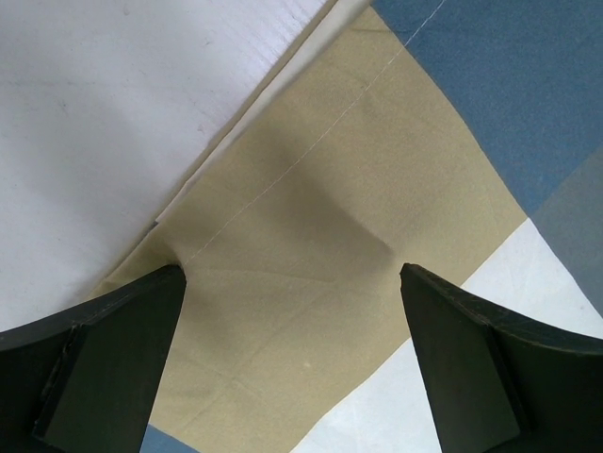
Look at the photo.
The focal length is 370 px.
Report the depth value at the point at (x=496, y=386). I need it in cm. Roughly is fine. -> Around 8 cm.
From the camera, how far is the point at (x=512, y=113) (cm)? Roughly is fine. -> Around 14 cm.
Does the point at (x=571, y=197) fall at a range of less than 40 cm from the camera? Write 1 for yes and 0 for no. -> 1
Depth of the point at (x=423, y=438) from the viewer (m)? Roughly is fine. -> Around 0.21 m.
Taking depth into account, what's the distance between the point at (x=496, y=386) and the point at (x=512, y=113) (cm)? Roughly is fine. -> Around 11 cm.
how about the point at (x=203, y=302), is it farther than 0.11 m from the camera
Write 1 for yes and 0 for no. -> 1
